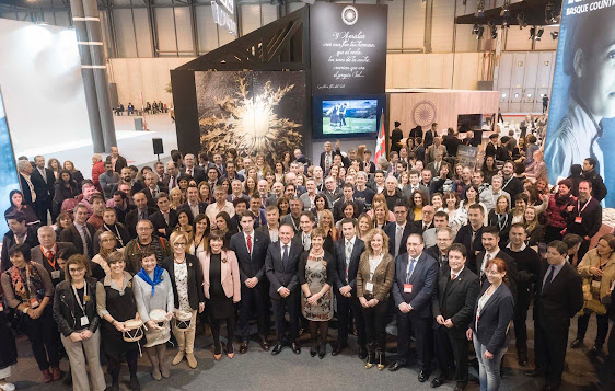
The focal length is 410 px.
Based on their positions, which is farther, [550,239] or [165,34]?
[165,34]

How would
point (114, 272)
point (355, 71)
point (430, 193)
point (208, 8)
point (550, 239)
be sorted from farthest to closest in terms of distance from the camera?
point (208, 8) > point (355, 71) > point (430, 193) > point (550, 239) > point (114, 272)

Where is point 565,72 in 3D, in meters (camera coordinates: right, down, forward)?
(5.17, -2.46, 8.38)

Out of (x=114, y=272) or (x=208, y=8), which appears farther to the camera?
(x=208, y=8)

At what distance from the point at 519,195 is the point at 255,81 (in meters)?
7.10

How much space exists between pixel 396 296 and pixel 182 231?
239 cm

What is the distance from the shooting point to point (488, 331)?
347 centimetres

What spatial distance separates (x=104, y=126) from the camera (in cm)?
1415

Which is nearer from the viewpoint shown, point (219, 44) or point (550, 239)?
point (550, 239)

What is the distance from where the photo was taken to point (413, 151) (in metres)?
9.45

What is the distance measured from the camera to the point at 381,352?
432 cm

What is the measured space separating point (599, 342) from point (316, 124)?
8.44 m

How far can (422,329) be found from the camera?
13.2 feet

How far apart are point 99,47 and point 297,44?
6950mm

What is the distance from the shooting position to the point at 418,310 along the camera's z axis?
392cm

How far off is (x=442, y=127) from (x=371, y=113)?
13.1ft

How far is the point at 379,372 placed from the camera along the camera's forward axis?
4267 millimetres

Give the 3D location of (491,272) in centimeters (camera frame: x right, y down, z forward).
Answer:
(148, 61, 336)

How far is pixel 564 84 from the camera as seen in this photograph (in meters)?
8.43

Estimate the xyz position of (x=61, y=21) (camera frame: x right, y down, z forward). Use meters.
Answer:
(-18.19, -12.88, 30.04)

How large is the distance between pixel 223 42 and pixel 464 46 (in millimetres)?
15509

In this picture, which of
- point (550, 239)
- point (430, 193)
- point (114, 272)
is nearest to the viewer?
point (114, 272)

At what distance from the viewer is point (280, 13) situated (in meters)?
26.4
